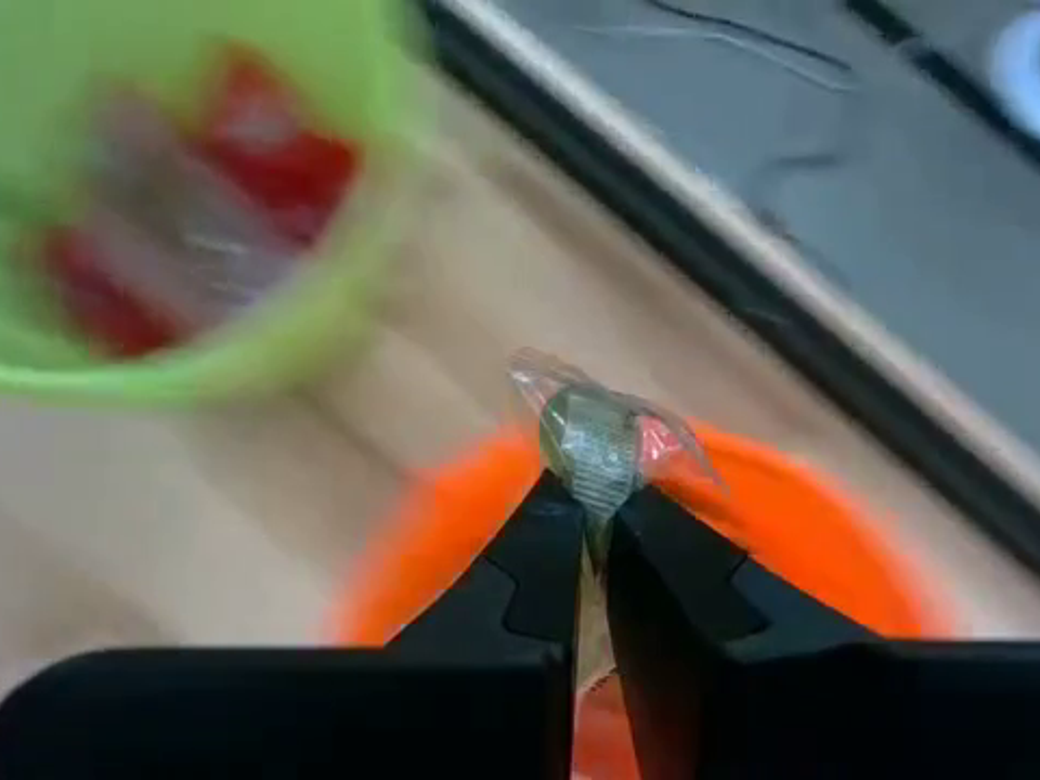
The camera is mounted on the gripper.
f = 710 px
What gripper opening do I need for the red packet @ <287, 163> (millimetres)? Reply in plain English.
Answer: About 35 millimeters across.
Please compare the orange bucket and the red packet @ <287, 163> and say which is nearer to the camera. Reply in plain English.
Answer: It's the orange bucket.
